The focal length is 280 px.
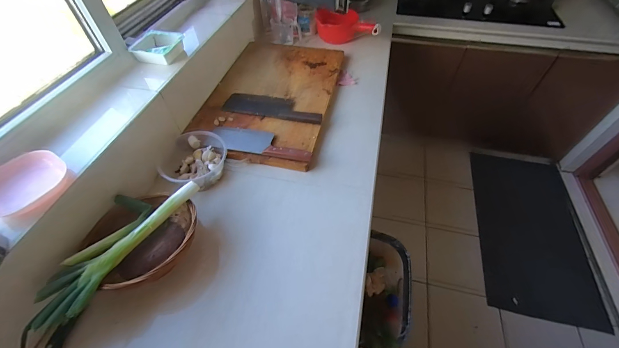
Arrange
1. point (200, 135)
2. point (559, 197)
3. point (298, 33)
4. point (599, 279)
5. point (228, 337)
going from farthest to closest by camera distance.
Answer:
point (559, 197)
point (599, 279)
point (298, 33)
point (200, 135)
point (228, 337)

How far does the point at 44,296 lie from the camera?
462mm

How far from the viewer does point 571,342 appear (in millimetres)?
1159

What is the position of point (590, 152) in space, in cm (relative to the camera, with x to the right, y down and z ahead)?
(152.9, -11.9, 152.2)

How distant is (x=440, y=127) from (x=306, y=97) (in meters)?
1.096

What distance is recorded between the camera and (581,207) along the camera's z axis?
152.6 centimetres

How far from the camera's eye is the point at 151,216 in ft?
1.759

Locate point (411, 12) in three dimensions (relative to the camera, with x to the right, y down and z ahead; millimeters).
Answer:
(523, -832, 1441)

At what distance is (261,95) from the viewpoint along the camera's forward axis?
0.909m

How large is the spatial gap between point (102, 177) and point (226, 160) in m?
0.264

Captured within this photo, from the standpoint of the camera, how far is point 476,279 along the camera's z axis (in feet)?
4.281

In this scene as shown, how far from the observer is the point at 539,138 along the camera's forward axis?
5.259 feet

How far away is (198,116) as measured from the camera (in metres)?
0.834

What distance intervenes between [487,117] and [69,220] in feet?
6.103

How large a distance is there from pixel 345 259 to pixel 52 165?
59.2 cm

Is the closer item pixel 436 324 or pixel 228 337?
pixel 228 337

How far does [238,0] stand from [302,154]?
77.3 cm

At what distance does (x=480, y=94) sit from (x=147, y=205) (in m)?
1.655

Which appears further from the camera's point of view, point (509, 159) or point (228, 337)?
point (509, 159)

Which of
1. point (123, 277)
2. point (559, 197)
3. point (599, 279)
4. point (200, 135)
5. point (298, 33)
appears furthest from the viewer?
point (559, 197)

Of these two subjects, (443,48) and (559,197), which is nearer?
(443,48)

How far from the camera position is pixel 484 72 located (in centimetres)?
143.1

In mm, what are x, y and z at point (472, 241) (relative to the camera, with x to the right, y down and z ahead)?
(823, 341, 1414)
